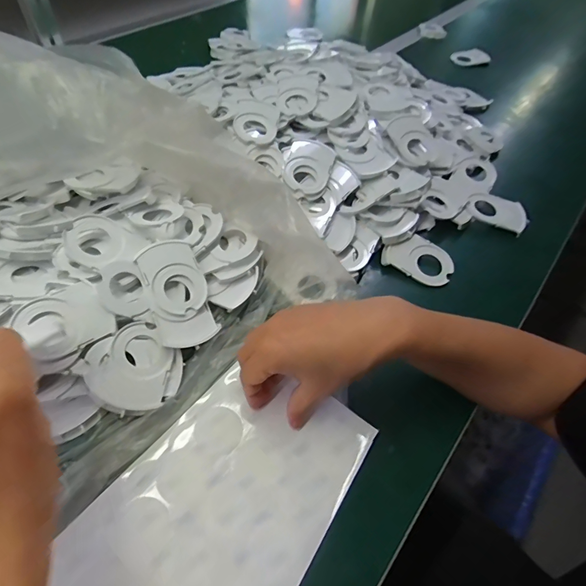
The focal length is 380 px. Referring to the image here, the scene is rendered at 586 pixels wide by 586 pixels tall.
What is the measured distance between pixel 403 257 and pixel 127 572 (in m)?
0.379

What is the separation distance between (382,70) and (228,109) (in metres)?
0.257

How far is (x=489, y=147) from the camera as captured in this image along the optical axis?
598 mm

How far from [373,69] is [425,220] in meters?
0.274

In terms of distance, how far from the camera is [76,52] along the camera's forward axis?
0.435m

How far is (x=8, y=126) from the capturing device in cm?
31.5

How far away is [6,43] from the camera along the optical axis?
31.7 cm

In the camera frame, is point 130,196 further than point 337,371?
Yes

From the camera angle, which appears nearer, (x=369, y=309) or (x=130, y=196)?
(x=369, y=309)

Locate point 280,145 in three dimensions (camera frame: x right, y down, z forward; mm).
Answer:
(-17, -189, 476)

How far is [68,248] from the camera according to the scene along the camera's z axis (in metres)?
0.327

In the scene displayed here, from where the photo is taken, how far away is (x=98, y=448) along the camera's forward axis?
11.58 inches

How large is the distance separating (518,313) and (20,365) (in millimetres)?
509

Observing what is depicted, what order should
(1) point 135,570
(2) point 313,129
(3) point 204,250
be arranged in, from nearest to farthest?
(1) point 135,570, (3) point 204,250, (2) point 313,129

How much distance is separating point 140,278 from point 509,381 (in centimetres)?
32.9

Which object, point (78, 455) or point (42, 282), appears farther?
point (42, 282)

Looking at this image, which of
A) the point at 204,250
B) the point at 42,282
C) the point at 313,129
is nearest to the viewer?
the point at 42,282

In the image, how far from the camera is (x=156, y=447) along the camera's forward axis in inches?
12.07

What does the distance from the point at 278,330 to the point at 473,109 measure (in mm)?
623

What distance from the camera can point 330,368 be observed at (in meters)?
0.267

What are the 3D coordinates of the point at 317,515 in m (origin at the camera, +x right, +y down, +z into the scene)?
(0.018, 0.169, 0.289)

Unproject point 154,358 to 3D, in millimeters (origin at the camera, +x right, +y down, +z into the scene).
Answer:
(-127, 59, 334)

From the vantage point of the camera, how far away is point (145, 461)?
0.297m
